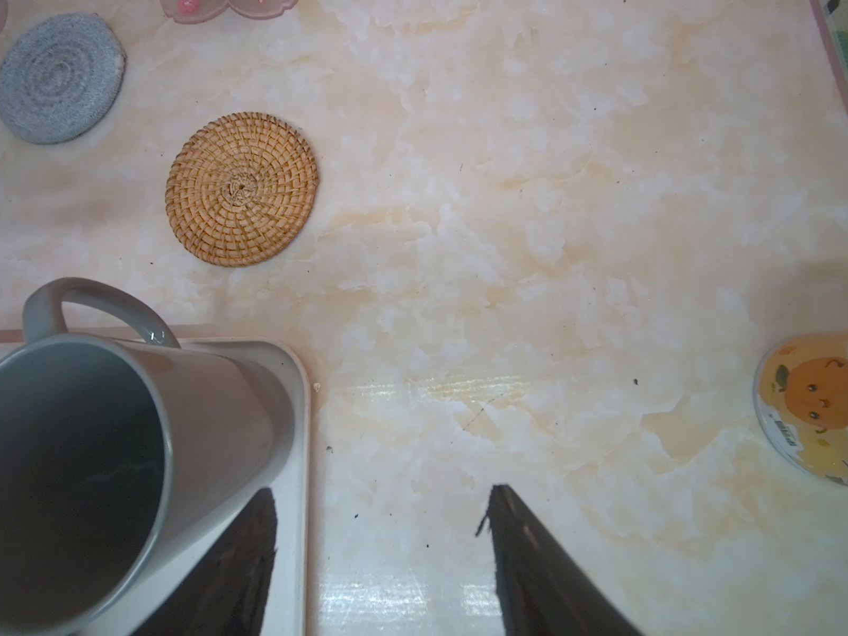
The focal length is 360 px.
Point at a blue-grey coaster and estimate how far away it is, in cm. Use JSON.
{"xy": [60, 71], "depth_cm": 27.8}
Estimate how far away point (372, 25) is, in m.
0.271
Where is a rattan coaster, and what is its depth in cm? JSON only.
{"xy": [244, 177], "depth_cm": 24.8}
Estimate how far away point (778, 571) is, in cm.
18.4
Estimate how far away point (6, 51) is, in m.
0.295
